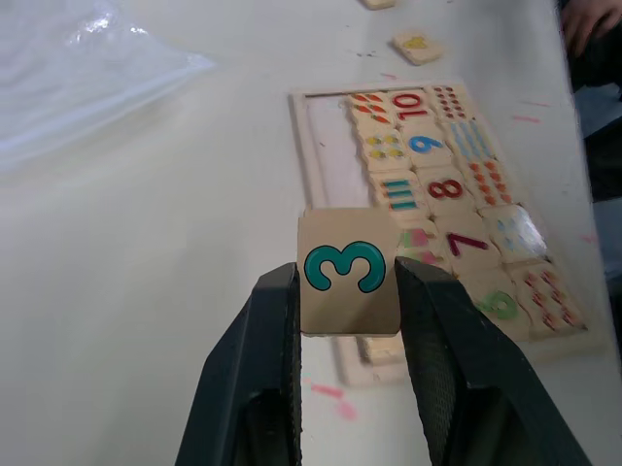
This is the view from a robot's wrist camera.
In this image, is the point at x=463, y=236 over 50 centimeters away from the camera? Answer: nope
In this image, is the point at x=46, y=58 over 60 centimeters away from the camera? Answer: nope
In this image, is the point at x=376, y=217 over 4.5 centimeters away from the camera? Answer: yep
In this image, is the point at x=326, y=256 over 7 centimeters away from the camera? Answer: yep
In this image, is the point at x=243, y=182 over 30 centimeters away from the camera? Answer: nope
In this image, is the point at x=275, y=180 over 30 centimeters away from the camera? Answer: nope
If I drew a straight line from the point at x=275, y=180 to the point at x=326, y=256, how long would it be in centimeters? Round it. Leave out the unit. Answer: 14
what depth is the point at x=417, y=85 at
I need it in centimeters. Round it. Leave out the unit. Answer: 28
